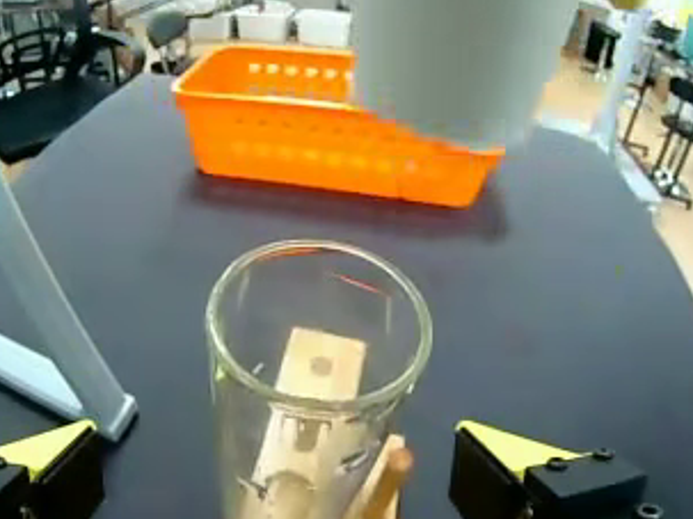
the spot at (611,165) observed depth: 57.9 cm
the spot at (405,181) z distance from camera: 42.1 cm
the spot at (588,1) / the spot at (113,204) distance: 501.6 cm
